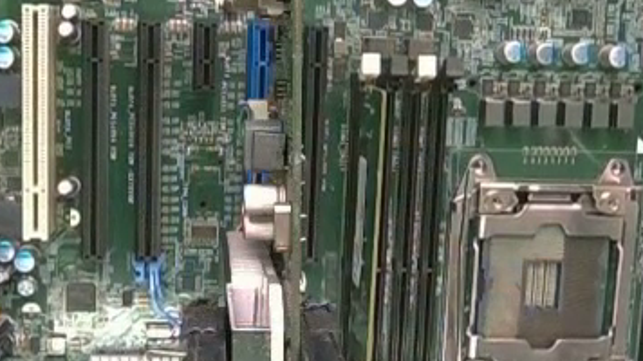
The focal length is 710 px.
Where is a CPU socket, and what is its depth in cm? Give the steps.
Location: (537, 311)
Edges: (448, 273), (630, 282)
Size in the image = sqrt((630 - 448)**2 + (282 - 273)**2) = 182 px
Physical size ~ 7.5 cm
Distance from the camera = focal length * physical size / size in the image = 710 * 7.5 / 182 = 29.3 cm
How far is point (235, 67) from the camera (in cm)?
26.9
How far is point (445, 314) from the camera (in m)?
0.281
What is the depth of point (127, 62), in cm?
26.7
